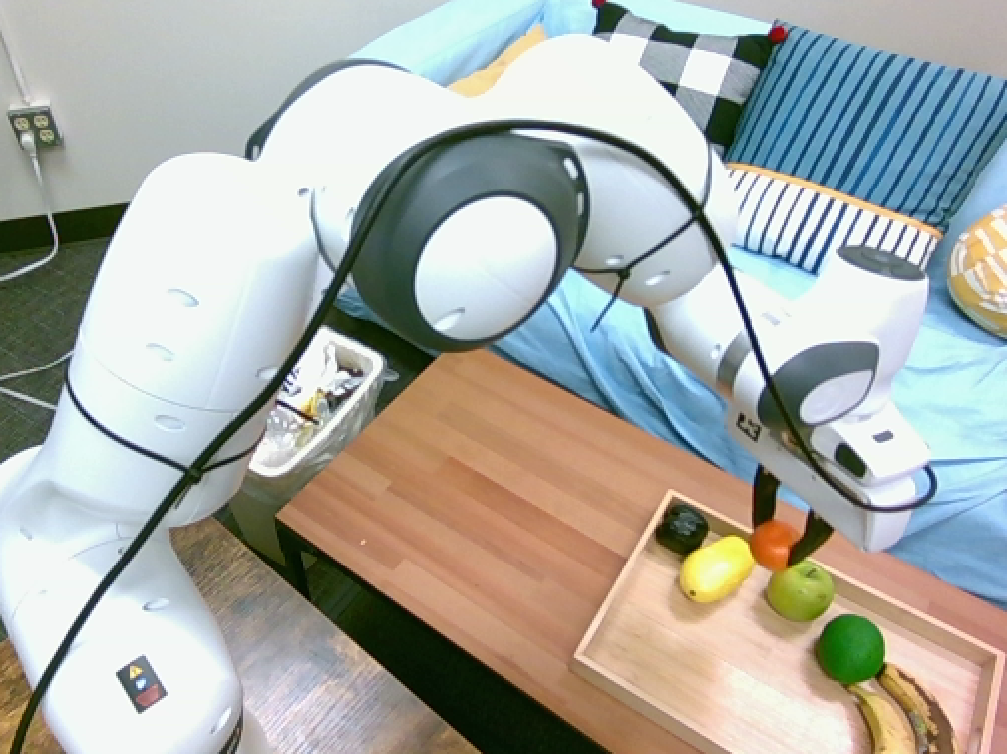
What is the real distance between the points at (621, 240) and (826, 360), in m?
0.25
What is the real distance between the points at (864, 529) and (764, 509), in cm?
13.7
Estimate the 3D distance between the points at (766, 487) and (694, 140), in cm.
49.5
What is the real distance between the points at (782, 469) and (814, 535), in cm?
6.9
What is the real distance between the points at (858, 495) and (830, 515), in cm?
4.2
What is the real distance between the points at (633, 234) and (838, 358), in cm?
26.0
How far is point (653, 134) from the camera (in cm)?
42.2
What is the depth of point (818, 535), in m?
0.77
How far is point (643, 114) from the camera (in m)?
0.42
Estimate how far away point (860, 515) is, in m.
0.70
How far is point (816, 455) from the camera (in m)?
0.72
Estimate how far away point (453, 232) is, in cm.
34.2
